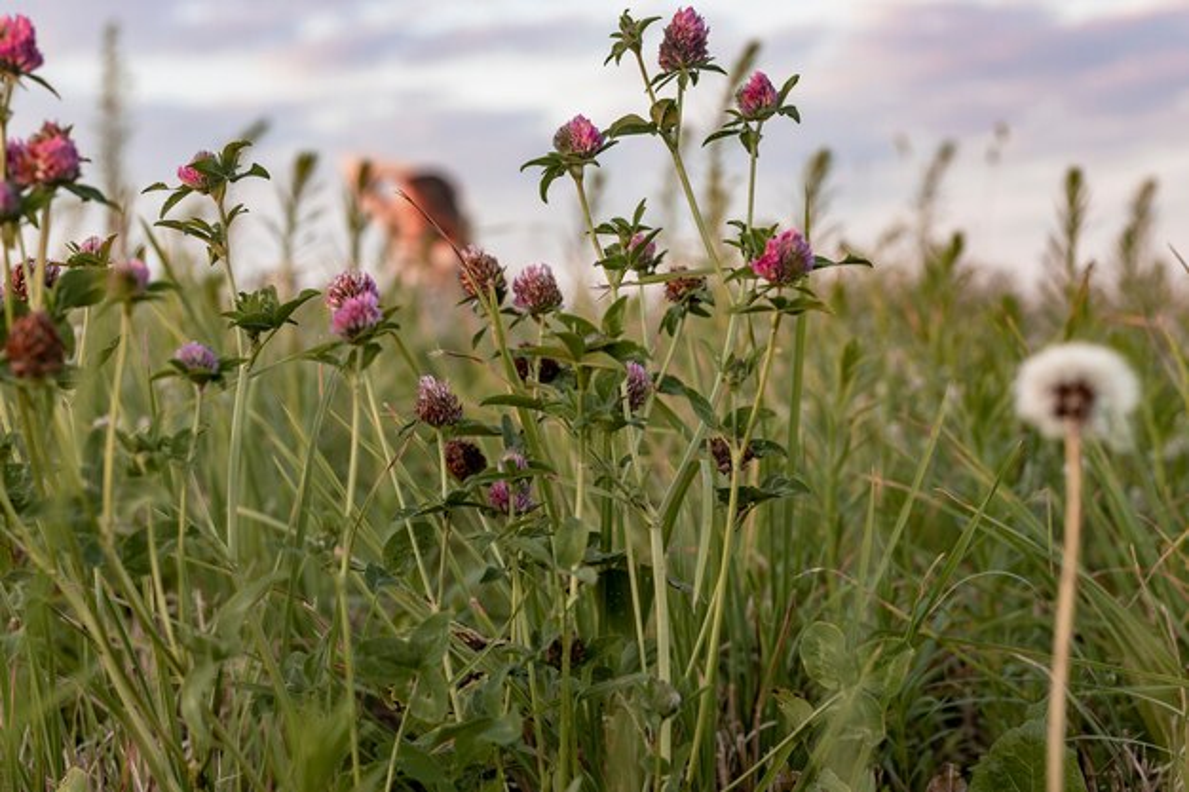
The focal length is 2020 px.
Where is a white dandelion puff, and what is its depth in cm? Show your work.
Position in the image: (1077, 392)
Endpoints: (1017, 380), (1138, 401)
Size in pixels = sqrt((1138 - 1017)^2 + (401 - 380)^2) = 123 px
Physical size: about 4.0 cm
Distance from the camera = focal length * physical size / size in pixels = 2020 * 4.0 / 123 = 65.7 cm
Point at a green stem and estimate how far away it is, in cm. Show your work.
Position in the image: (726, 563)
Endpoints: (688, 779), (775, 316)
Size in pixels = sqrt((775 - 688)^2 + (779 - 316)^2) = 471 px
Physical size: about 21.6 cm
Distance from the camera = focal length * physical size / size in pixels = 2020 * 21.6 / 471 = 92.6 cm
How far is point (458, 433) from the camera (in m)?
0.92
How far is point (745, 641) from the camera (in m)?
1.12
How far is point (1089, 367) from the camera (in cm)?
65.3
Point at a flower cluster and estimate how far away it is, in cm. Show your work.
Position in the image: (354, 304)
Endpoints: (354, 270), (354, 340)
Size in pixels = 340 - 270 = 70 px
Physical size: about 3.0 cm
Distance from the camera = focal length * physical size / size in pixels = 2020 * 3.0 / 70 = 86.6 cm
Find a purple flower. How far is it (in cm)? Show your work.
Position in the image: (44, 158)
Endpoints: (10, 166), (76, 150)
Size in pixels = sqrt((76 - 10)^2 + (166 - 150)^2) = 68 px
Physical size: about 2.7 cm
Distance from the camera = focal length * physical size / size in pixels = 2020 * 2.7 / 68 = 80.2 cm
